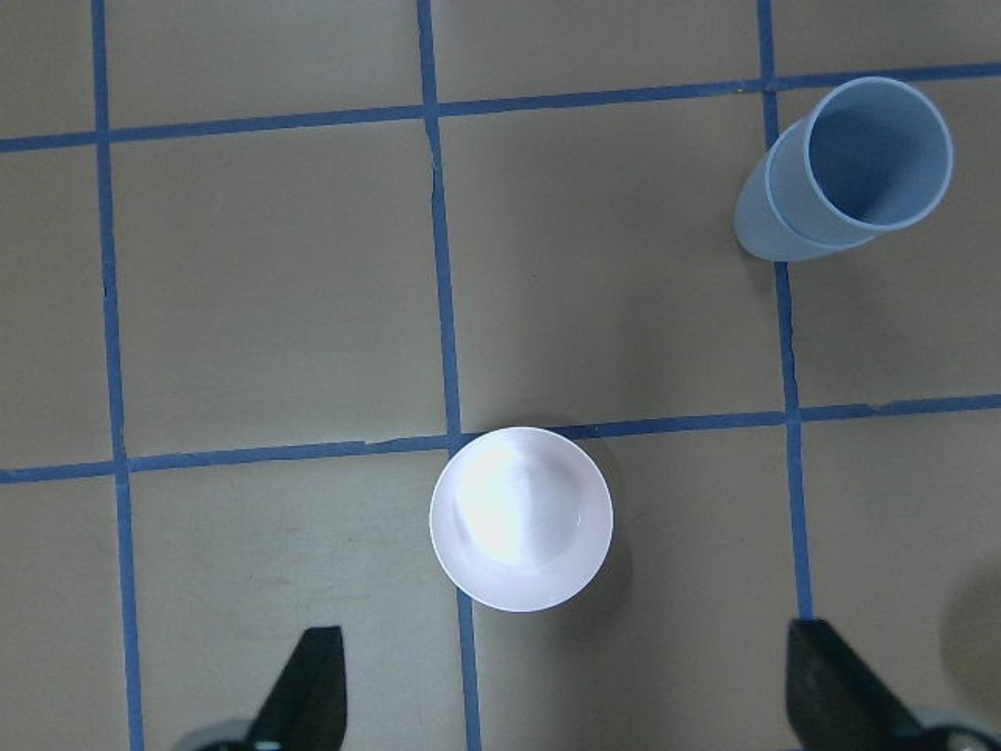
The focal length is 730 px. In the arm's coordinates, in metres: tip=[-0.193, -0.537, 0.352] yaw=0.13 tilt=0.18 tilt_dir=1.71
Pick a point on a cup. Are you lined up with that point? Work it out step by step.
Cup: at (856, 171)
Spot straight below the gripper: (529, 495)
Error right in the picture ≈ 0.202 m
Error up in the picture ≈ 0.198 m
Picture right, in the arm's axes = (cos(yaw), sin(yaw)) = (cos(0.13), sin(0.13)) = (0.992, 0.130)
Picture up, in the arm's axes = (-sin(yaw), cos(yaw)) = (-0.130, 0.992)
Move = error right × picture right + error up × picture up = 0.202 × (0.992, 0.130) + 0.198 × (-0.130, 0.992) = (0.175, 0.223) m
New position = tip + move = (-0.193, -0.537) + (0.175, 0.223) = (-0.018, -0.314) m
Length of the move = √(0.175² + 0.223²) = 0.283 m
Lined up (within 0.02 m)? 0.283 ≥ 0.02, so no
